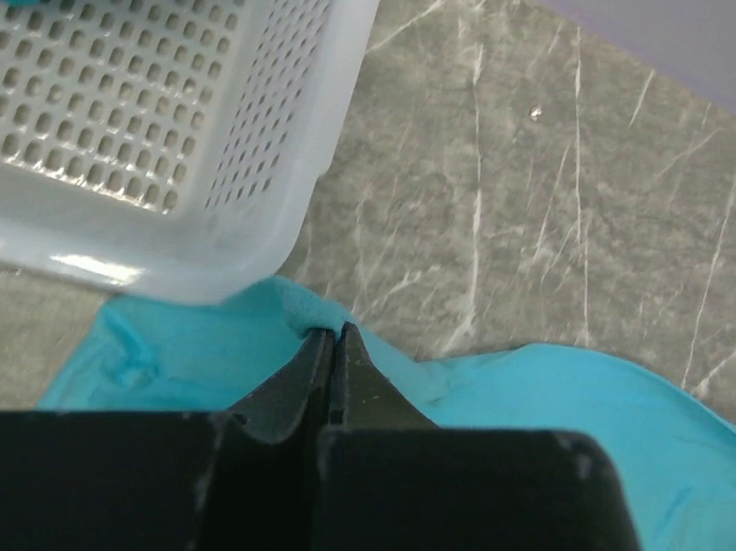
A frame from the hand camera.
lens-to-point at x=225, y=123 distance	0.26 m
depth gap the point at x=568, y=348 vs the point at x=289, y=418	0.29 m
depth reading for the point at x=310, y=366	0.10 m
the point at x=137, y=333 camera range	0.25 m
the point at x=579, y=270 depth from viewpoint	0.38 m
